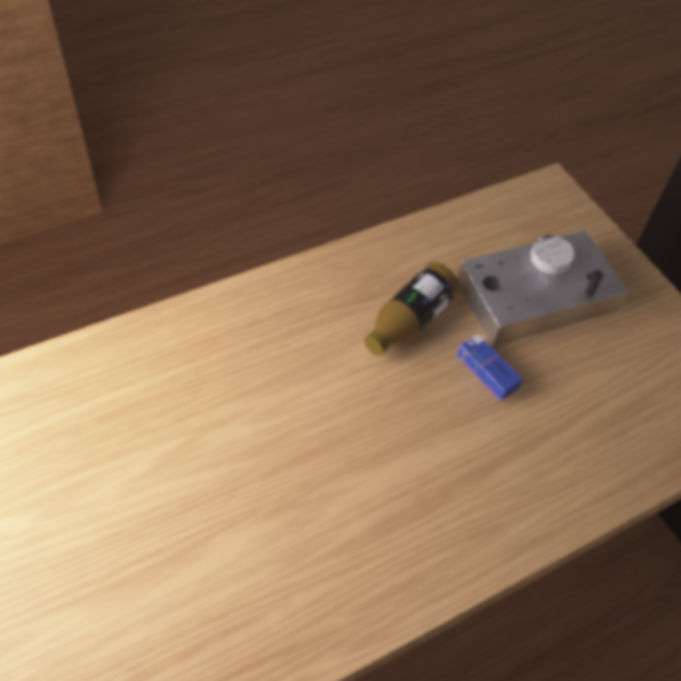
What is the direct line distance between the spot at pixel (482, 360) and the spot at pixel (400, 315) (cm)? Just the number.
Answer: 12
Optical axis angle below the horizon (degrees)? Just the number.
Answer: 54
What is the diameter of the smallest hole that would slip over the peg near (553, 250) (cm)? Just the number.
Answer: 5
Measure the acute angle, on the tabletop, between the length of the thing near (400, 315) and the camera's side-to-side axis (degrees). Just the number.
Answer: 50
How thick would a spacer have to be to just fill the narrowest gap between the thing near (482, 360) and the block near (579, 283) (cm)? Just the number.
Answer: 2
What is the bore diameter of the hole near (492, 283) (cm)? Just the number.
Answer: 3
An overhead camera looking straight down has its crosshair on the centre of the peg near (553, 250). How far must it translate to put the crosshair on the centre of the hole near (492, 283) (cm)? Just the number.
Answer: 10
